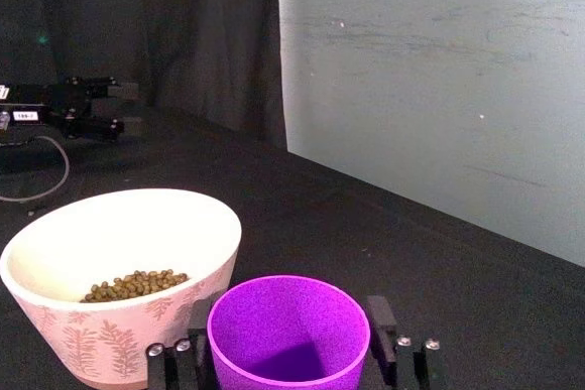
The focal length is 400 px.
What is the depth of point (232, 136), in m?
0.681
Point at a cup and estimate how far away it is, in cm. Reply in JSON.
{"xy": [287, 334], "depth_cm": 16.1}
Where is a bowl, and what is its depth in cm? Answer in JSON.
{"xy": [99, 238], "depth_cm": 28.1}
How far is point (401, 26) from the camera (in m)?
0.725
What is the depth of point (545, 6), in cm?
54.7
